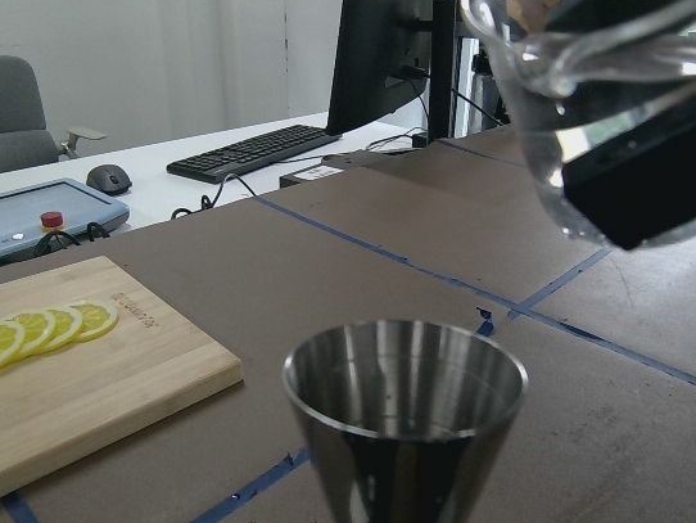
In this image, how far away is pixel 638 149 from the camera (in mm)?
157

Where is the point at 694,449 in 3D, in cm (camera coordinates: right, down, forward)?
(22.0, 11.9, 37.9)

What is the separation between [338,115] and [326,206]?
0.246 metres

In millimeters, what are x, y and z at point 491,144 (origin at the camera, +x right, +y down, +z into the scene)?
(256, -209, 1066)

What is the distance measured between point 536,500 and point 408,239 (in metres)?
0.371

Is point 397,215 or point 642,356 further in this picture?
point 397,215

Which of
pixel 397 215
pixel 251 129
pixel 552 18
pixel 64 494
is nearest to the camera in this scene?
pixel 552 18

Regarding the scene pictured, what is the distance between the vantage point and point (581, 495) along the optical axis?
0.345m

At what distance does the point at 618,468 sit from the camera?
0.365 m

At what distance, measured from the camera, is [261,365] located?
45.4 centimetres

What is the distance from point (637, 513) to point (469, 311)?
0.741 feet

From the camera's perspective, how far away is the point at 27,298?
0.503 meters

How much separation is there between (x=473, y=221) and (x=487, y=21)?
21.93 inches

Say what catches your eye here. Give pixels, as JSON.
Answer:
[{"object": "short round clear glass cup", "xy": [579, 97]}, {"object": "small hourglass-shaped steel jigger", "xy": [403, 419]}]

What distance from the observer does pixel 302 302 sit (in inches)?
21.26

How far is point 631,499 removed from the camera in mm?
342

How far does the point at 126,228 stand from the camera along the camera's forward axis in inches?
37.66

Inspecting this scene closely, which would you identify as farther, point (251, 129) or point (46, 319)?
point (251, 129)
